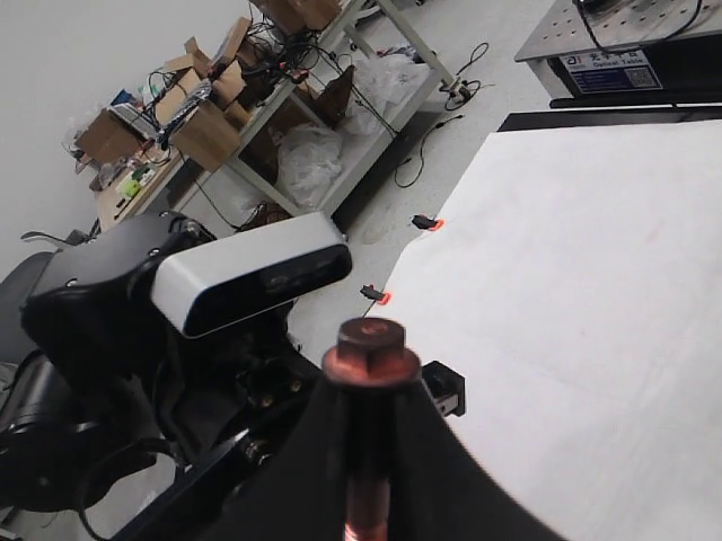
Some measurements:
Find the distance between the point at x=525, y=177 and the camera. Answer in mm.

637 mm

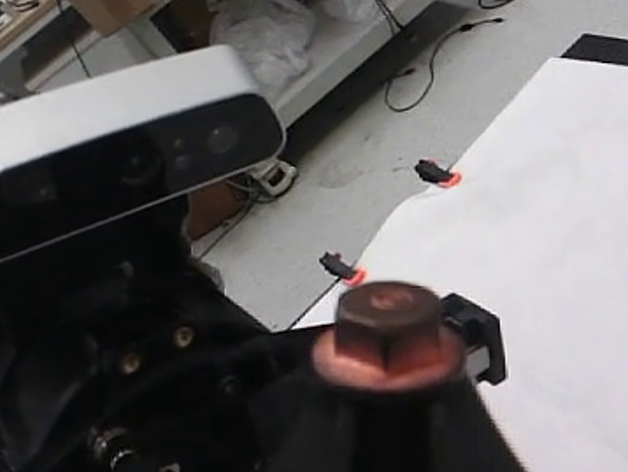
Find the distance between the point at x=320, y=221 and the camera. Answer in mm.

1850 mm

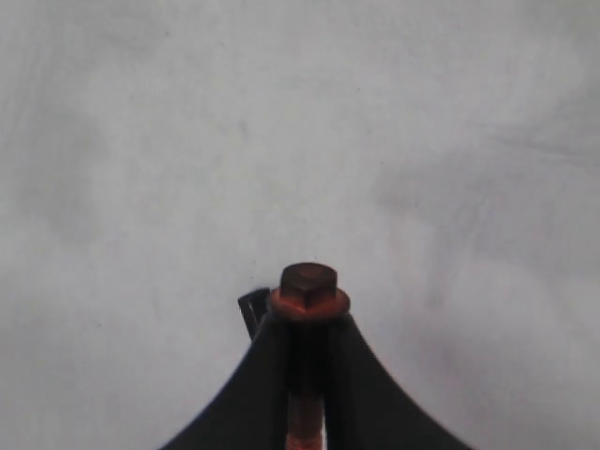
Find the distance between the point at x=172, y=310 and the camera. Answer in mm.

234 mm

